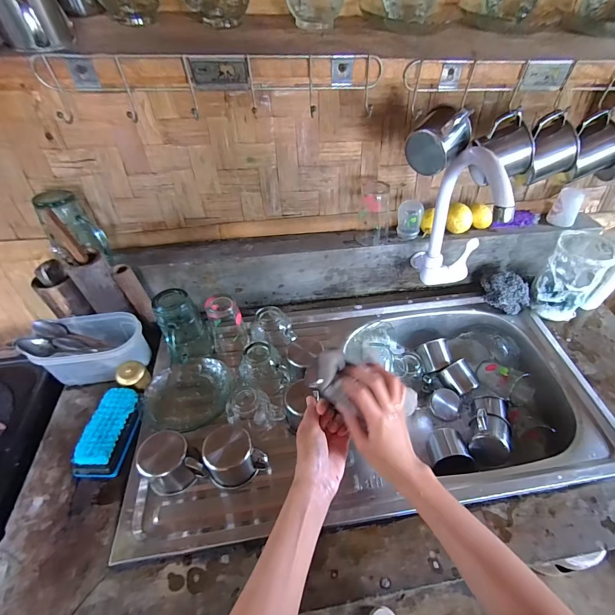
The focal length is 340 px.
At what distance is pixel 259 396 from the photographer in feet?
1.74

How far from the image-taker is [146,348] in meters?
0.64

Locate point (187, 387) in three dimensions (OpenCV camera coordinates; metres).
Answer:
(-0.204, 0.141, 0.609)

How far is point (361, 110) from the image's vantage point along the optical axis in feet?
2.00

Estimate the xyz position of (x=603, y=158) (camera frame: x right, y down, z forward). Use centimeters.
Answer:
(41.8, -20.8, 46.6)

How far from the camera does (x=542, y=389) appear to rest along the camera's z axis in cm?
60.7

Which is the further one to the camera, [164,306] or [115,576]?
[164,306]

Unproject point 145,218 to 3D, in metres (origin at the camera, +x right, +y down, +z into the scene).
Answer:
(-0.299, -0.165, 0.691)

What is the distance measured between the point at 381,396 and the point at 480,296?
0.46 meters

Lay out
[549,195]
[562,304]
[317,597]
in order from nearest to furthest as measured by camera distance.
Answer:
1. [317,597]
2. [562,304]
3. [549,195]

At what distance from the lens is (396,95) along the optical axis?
59.9 centimetres

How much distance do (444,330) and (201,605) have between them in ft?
2.06

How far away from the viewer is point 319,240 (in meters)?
0.71

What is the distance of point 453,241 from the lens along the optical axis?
0.69 metres

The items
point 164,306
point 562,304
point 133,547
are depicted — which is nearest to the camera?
point 133,547

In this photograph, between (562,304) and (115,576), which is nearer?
(115,576)

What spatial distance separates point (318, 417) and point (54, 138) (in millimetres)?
602

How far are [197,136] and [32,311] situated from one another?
49.7 cm

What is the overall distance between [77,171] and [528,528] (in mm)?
878

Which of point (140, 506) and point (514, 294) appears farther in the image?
point (514, 294)

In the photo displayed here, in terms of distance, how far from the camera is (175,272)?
0.68 m

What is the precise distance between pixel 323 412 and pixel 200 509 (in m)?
0.29

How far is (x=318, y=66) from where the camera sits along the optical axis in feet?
1.33
